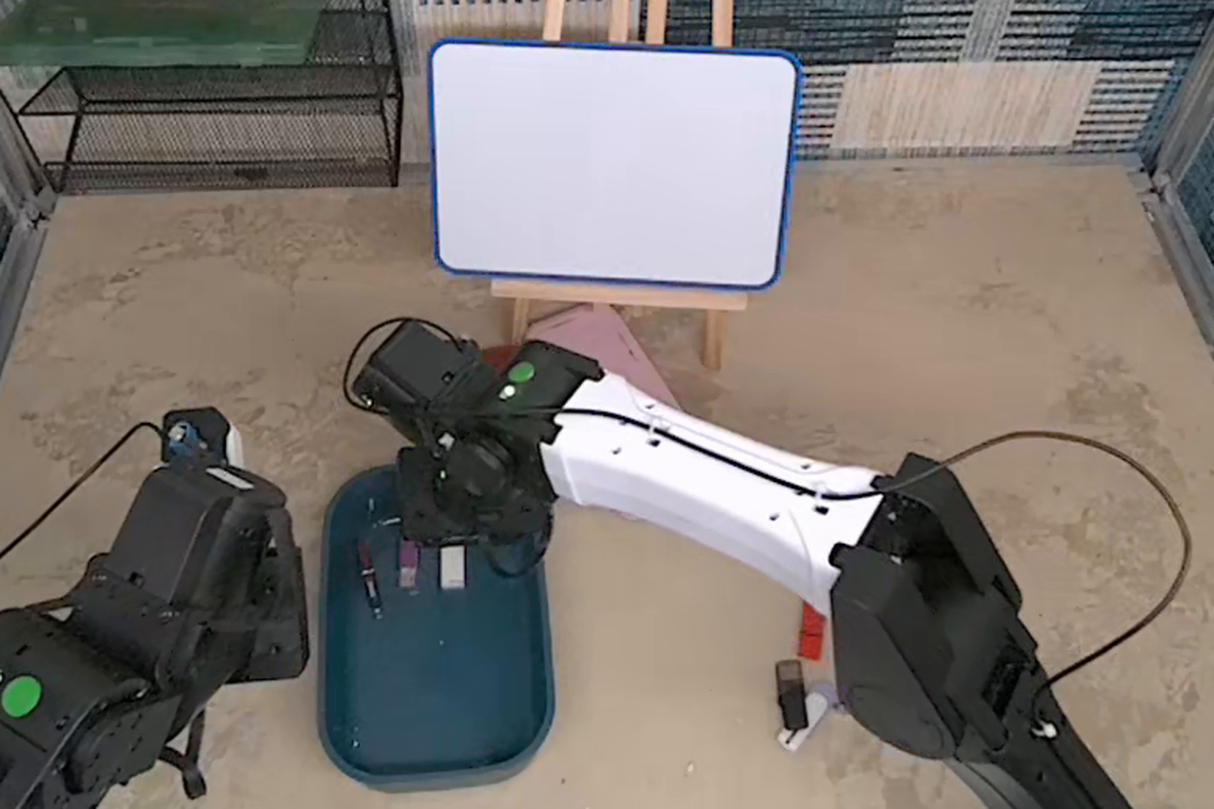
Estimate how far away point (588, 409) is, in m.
0.659
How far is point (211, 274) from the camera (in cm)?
116.7
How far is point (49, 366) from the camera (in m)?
1.089
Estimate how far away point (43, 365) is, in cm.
109.1
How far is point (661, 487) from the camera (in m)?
0.622
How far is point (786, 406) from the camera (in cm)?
104.8
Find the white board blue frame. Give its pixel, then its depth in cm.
(699, 187), 97.5 cm
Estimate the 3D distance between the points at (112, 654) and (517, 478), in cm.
24.2
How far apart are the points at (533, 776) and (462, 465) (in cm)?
30.7
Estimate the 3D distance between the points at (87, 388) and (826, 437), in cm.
65.7
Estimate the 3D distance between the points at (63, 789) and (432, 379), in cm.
32.3
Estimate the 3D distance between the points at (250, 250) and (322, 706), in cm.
49.4
